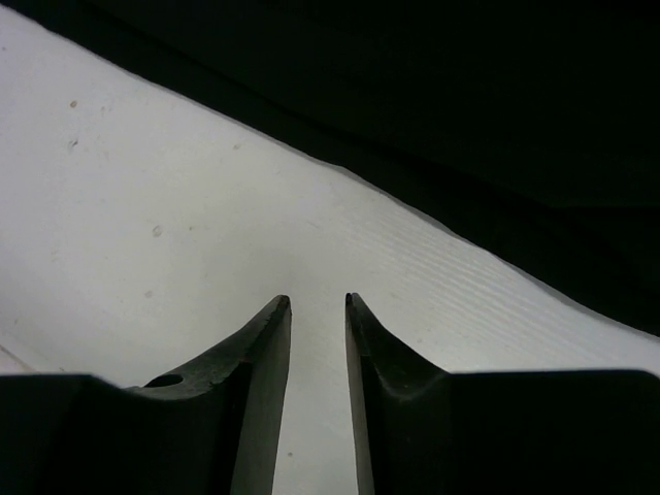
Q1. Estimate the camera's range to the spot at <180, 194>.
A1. It's roughly 27.1 centimeters from the lens.

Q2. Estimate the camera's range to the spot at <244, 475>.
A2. It's roughly 7.6 centimeters from the lens.

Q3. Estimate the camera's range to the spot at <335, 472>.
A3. It's roughly 27.0 centimeters from the lens.

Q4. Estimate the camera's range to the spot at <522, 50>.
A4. It's roughly 20.4 centimeters from the lens.

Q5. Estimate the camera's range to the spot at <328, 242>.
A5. It's roughly 25.1 centimeters from the lens.

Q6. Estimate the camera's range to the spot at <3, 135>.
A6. It's roughly 30.0 centimeters from the lens.

